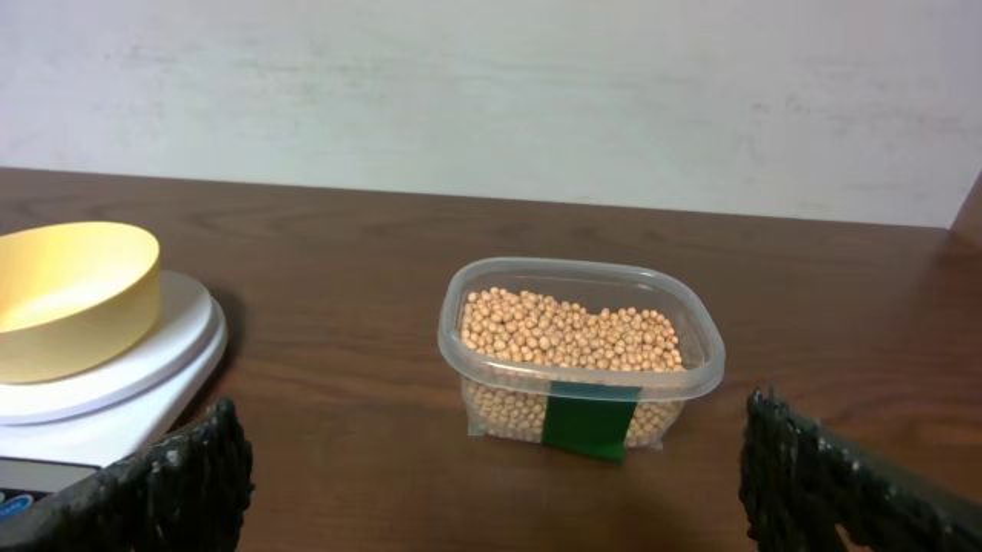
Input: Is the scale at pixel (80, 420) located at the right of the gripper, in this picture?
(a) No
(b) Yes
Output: a
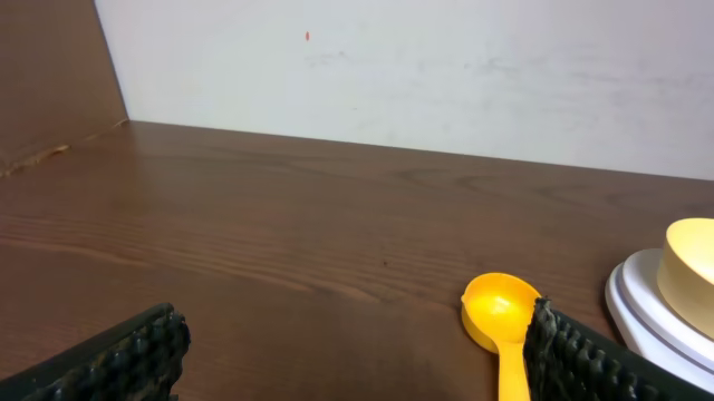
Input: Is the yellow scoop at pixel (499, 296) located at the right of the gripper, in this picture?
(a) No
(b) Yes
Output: b
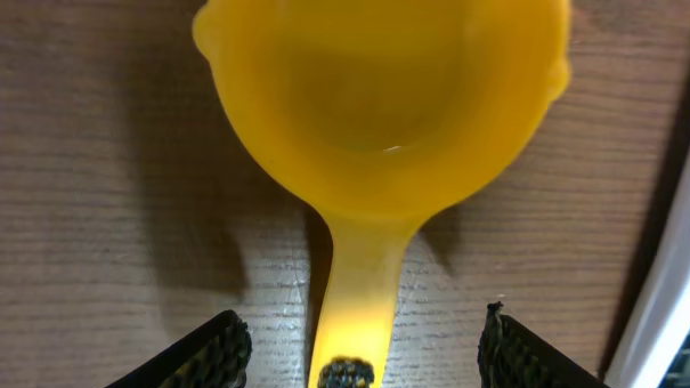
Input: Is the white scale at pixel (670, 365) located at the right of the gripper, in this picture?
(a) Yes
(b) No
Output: a
